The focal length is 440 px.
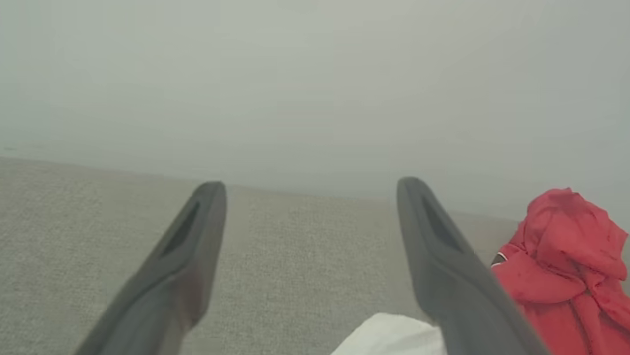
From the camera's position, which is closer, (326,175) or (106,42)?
(106,42)

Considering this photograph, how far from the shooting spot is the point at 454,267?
3.00 inches

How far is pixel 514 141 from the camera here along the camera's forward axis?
0.678m

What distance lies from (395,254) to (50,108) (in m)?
0.520

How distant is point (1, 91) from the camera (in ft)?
1.946

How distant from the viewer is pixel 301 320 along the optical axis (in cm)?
29.4

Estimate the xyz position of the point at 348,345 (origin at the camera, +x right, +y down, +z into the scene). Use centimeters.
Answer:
(2.1, 10.6, 27.4)

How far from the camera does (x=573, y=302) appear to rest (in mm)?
341

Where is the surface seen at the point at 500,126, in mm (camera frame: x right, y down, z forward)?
(291, -81, 665)

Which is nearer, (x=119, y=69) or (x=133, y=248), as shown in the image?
(x=133, y=248)

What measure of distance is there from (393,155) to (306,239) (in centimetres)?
33.0

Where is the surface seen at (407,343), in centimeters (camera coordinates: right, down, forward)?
(5.8, 10.4, 27.2)

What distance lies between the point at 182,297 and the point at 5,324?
0.239 meters

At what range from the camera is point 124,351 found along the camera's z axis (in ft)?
0.217

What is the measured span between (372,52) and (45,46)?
43.8 cm

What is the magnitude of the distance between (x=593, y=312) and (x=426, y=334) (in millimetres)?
152

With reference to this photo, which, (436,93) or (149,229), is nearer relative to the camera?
(149,229)

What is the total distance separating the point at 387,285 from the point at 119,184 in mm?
269

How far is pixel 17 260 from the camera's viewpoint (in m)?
0.298

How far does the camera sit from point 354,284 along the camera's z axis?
33.8 centimetres

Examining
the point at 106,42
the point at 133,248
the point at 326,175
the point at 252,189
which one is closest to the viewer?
the point at 133,248

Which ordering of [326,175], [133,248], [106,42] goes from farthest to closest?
[326,175], [106,42], [133,248]

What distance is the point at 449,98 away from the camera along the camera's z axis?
25.12 inches
